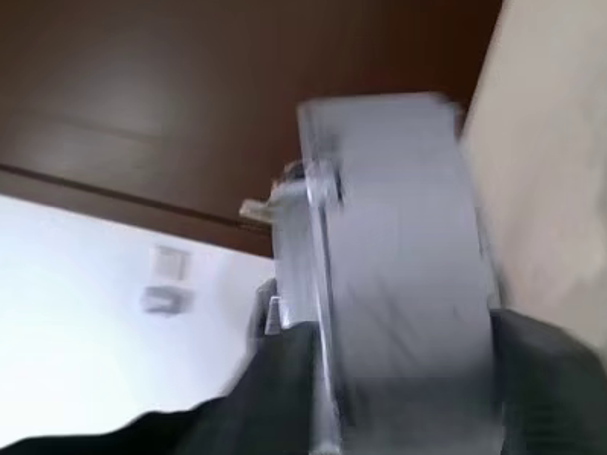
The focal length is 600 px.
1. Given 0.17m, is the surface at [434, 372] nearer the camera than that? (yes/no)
yes
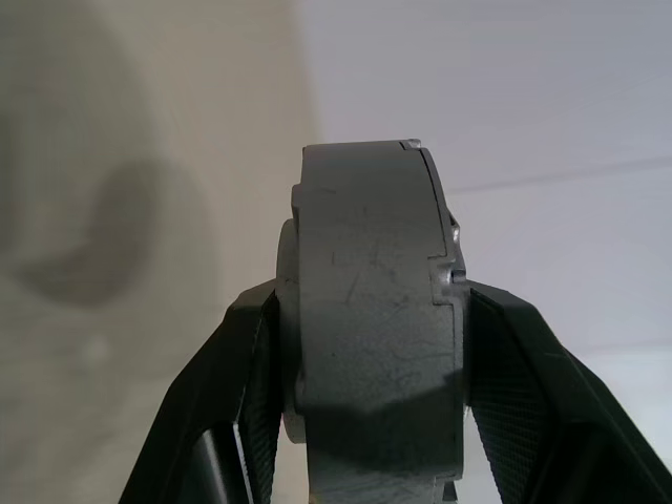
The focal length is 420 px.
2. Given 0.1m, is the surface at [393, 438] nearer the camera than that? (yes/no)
yes
